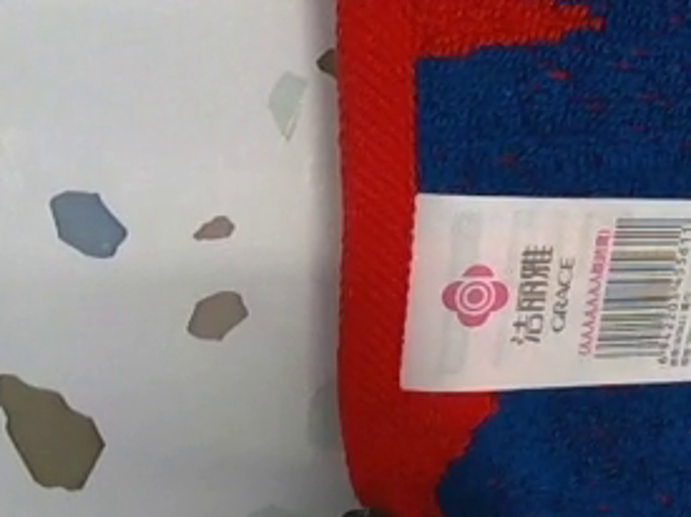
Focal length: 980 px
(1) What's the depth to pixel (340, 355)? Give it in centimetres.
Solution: 14.2 centimetres
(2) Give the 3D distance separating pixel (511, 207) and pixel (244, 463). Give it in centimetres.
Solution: 5.5 centimetres
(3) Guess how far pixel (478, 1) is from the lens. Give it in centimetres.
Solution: 12.9 centimetres
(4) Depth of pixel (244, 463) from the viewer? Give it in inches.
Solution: 5.8 inches
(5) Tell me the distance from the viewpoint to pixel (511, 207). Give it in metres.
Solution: 0.138 metres
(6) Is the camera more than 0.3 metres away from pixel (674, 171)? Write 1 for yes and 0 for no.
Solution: 0
